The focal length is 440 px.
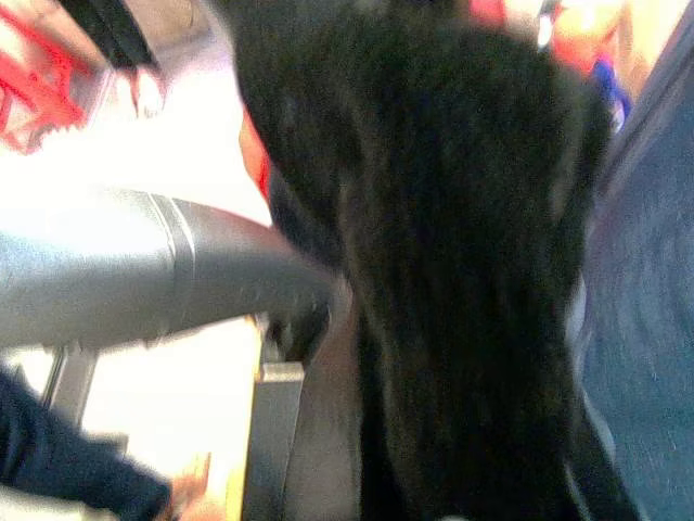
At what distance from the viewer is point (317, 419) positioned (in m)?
0.068

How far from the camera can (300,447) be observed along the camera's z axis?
6.8cm

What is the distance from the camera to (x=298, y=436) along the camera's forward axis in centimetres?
7.0
